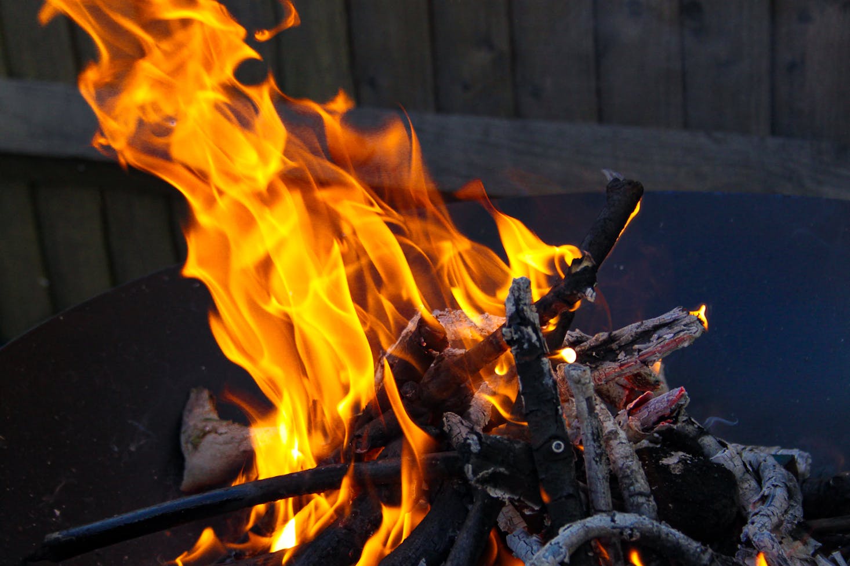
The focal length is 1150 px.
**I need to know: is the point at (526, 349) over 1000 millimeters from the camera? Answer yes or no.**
no

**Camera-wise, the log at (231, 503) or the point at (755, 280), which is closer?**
log at (231, 503)

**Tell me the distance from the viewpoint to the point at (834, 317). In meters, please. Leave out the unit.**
0.996

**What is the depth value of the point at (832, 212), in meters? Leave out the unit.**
1.028

